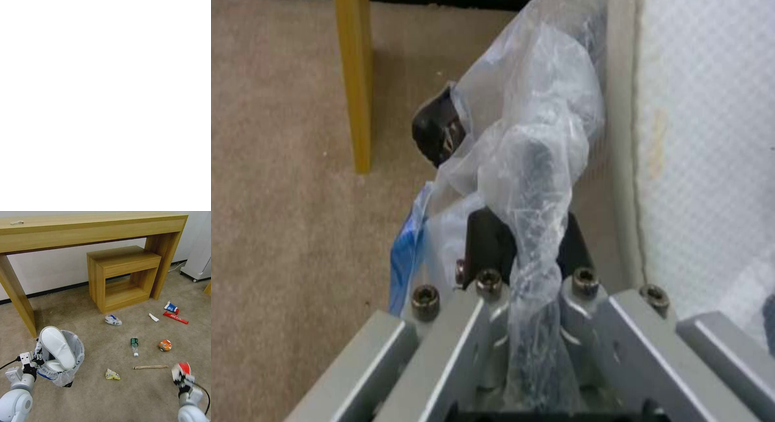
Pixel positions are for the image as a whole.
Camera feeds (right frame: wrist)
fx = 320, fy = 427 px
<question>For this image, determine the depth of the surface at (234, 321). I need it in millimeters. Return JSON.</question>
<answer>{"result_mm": 397}</answer>
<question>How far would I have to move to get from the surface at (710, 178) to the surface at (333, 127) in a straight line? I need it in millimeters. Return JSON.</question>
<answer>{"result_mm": 673}</answer>
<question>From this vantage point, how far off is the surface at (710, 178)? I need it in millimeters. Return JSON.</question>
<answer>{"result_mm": 112}</answer>
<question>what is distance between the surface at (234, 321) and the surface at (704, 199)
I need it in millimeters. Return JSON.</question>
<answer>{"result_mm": 504}</answer>
